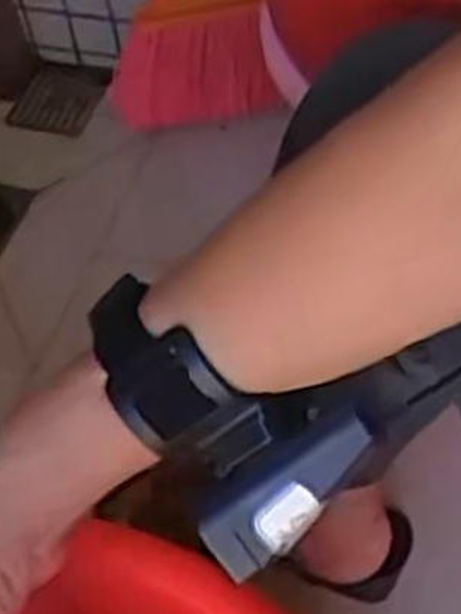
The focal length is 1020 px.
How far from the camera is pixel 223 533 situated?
35.3 cm

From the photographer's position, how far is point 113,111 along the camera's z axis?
1.022 metres

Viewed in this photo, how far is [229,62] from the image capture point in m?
0.995

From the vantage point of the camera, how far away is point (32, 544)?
360 millimetres

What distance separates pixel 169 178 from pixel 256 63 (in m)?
0.150

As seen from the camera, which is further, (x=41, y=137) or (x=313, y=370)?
(x=41, y=137)

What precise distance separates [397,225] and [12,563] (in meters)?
0.171

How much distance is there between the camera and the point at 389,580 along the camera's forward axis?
0.703m

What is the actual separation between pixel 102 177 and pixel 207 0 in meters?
0.196

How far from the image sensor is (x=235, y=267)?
329 mm

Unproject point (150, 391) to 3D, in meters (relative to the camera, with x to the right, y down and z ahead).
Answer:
(-0.026, 0.026, 0.338)

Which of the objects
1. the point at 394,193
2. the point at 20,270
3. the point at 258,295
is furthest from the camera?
the point at 20,270

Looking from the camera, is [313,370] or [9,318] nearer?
[313,370]

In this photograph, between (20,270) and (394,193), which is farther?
(20,270)

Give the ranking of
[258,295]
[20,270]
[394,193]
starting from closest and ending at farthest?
[394,193]
[258,295]
[20,270]

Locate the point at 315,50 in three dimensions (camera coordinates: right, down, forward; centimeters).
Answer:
(4.8, -14.4, 56.2)

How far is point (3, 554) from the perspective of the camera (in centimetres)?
35.5

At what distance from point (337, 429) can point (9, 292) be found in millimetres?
660

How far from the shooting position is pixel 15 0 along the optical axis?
1.039 m

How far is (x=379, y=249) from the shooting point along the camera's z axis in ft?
1.010

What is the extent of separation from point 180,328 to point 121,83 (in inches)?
27.76

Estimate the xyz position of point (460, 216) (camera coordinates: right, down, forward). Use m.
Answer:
(0.067, -0.026, 0.295)

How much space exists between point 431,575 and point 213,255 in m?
0.417
